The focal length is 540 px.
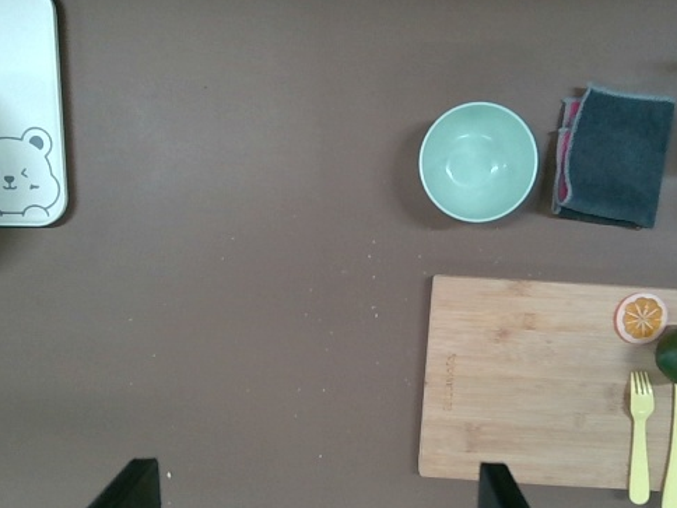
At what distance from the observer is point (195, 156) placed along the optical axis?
619 millimetres

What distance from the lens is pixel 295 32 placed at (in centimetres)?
59.8

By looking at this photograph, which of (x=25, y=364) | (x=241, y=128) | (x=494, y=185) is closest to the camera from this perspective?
(x=494, y=185)

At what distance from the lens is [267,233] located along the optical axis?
621 millimetres

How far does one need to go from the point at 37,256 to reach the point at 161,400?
22.3cm

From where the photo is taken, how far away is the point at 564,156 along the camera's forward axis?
22.38 inches

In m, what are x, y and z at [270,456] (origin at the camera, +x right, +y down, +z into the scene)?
(-0.082, 0.245, 0.645)

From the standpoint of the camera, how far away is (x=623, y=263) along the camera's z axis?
1.946 feet

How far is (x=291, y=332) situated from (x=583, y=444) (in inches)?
14.20

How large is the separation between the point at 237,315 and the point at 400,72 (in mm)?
329

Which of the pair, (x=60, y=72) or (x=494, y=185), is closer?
(x=494, y=185)

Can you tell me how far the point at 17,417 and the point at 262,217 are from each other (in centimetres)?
39.2

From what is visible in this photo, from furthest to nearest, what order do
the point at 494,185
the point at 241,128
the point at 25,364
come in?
the point at 25,364
the point at 241,128
the point at 494,185

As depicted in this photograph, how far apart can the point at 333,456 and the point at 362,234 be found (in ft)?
0.881

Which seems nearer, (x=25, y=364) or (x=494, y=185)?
(x=494, y=185)

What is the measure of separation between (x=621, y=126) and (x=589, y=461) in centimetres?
37.6

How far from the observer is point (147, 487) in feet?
0.465

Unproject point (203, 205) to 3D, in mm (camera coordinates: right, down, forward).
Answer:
(-153, -55, 624)

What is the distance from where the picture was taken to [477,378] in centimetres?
60.2

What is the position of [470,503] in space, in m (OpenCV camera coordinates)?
(0.159, 0.300, 0.631)

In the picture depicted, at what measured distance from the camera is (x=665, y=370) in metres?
0.553

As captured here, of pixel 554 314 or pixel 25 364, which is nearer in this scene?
pixel 554 314

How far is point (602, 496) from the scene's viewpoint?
617 millimetres
